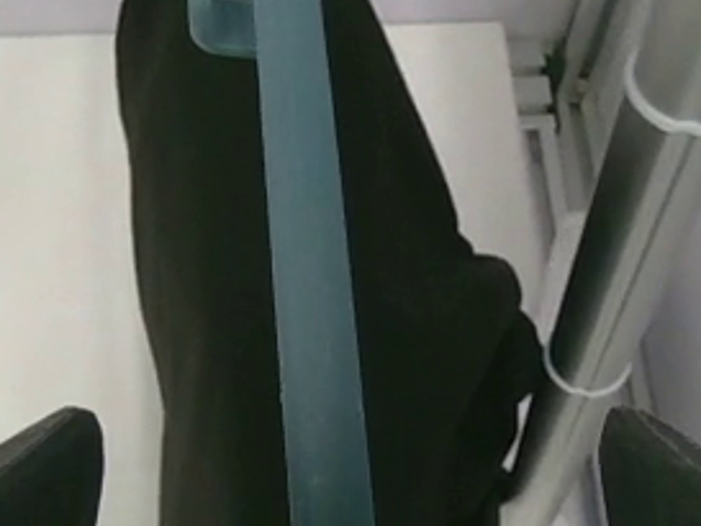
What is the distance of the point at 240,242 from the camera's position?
23.2 centimetres

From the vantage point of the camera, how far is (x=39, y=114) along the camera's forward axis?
611mm

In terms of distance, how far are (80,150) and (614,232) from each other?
45.9 centimetres

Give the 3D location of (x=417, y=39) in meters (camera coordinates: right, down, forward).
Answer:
(0.043, -0.141, 0.642)

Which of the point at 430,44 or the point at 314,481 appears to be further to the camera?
the point at 430,44

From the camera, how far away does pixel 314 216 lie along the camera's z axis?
133 mm

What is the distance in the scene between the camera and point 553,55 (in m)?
0.661

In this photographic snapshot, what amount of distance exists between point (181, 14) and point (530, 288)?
0.344 metres

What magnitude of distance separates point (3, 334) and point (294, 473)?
457mm

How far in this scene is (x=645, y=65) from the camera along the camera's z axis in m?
0.159

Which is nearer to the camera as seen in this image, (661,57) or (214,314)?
(661,57)

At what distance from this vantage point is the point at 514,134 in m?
0.614

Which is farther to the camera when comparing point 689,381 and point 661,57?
point 689,381

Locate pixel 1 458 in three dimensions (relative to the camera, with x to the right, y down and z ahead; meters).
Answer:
(-0.043, 0.024, 0.123)

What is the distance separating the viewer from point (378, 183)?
0.256m

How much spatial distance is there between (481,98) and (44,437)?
52.4 cm

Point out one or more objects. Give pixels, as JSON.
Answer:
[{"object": "teal hanger", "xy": [332, 519]}]

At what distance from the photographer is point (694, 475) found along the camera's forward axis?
4.46 inches
